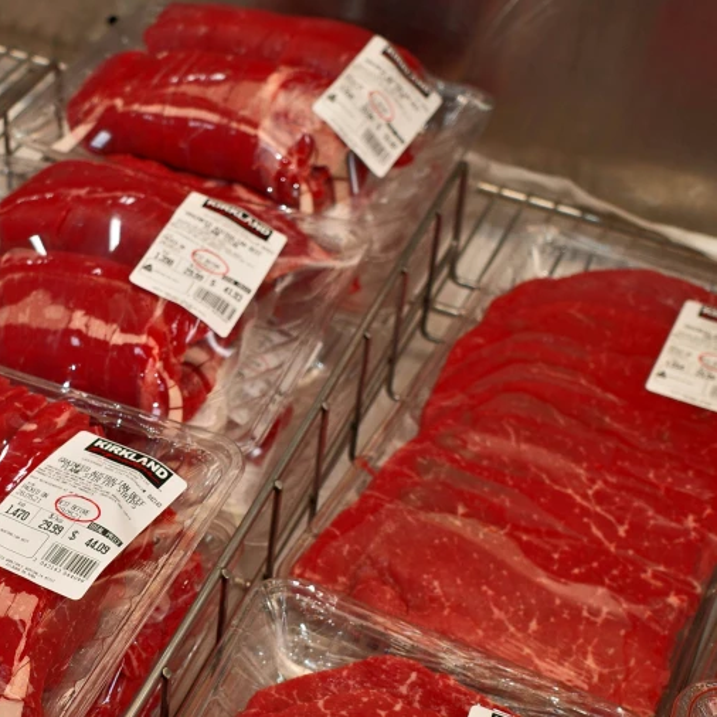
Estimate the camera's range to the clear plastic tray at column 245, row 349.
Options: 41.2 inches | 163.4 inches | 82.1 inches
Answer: 41.2 inches
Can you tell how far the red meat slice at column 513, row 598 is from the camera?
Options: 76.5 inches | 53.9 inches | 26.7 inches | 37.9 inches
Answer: 37.9 inches
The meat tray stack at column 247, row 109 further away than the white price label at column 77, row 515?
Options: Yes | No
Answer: Yes
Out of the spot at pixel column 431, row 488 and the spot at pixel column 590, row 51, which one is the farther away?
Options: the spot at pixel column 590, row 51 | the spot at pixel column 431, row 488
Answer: the spot at pixel column 590, row 51
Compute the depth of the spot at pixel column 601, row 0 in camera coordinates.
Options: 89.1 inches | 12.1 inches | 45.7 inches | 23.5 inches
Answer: 45.7 inches
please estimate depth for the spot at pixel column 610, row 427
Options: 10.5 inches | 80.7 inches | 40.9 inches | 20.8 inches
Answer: 40.9 inches
